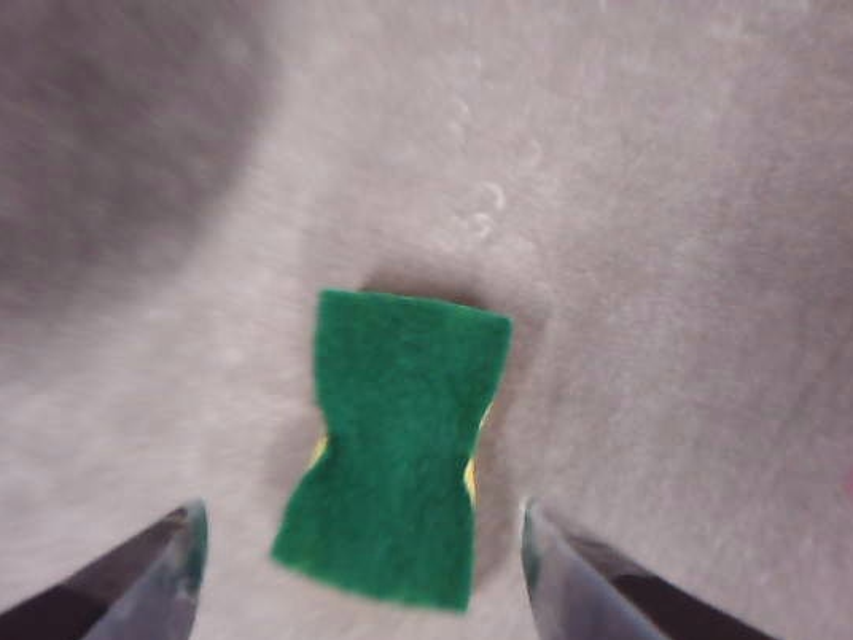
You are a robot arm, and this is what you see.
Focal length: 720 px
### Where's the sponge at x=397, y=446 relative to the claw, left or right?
That's right.

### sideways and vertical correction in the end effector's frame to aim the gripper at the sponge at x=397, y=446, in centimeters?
The gripper should go 1 centimeter to the right and 3 centimeters down.

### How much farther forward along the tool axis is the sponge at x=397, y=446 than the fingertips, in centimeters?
Still 10 centimeters.

